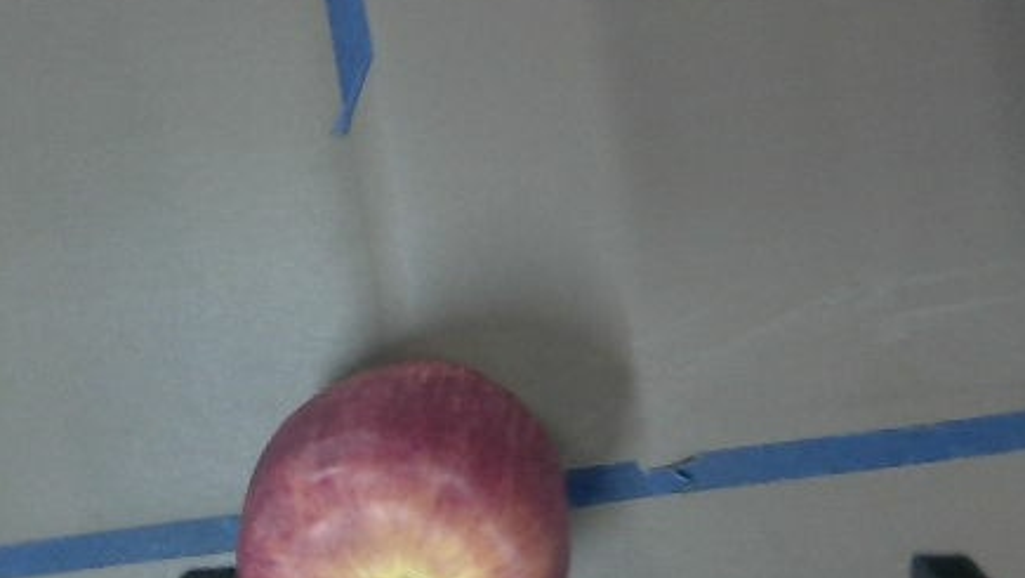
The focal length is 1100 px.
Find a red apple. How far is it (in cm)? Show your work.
Pixel: (401, 546)
Edges: (239, 548), (569, 548)
Span in pixels = 569 - 239 = 330 px
Actual span ≈ 7.2 cm
Distance = focal length · actual span / span in pixels = 1100 · 7.2 / 330 = 24.0 cm
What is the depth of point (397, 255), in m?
0.281
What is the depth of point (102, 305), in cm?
29.1
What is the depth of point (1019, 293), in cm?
26.6
